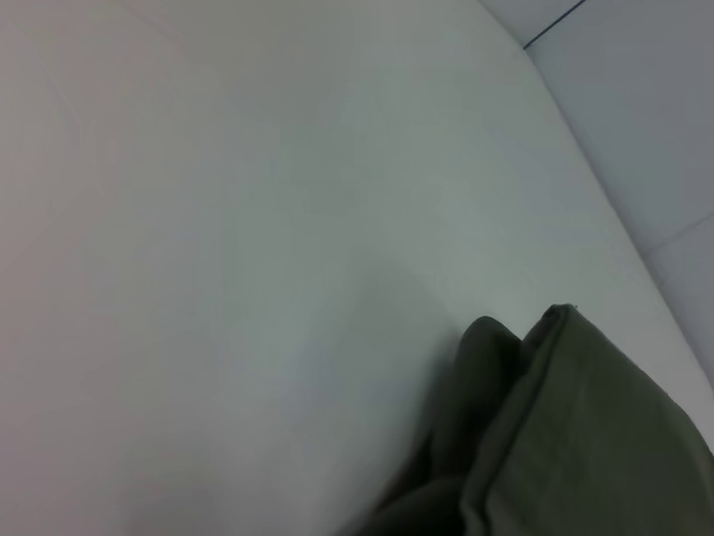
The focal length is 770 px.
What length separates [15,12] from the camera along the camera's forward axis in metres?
0.26

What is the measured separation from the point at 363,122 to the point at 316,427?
0.24m

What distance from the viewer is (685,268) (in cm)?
90.6

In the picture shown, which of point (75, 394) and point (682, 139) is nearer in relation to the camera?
point (75, 394)

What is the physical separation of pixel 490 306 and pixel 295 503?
243 millimetres

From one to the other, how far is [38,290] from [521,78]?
2.852ft

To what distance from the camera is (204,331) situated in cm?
23.8

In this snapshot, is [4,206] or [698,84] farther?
[698,84]

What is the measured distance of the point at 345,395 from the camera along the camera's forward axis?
27.8 cm

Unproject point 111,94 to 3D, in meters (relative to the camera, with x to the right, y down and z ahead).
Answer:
(-0.085, -0.060, 0.272)

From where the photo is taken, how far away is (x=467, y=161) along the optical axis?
58.2 centimetres

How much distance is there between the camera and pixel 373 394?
11.58 inches

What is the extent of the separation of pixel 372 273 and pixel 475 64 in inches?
20.31

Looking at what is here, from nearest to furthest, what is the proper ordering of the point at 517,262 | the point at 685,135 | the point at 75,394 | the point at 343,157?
the point at 75,394 < the point at 343,157 < the point at 517,262 < the point at 685,135

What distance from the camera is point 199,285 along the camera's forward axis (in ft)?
0.82

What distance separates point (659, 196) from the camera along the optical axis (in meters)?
0.95

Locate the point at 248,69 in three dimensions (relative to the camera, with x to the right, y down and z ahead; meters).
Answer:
(-0.052, -0.095, 0.373)

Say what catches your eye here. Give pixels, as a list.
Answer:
- shirt (589, 472)
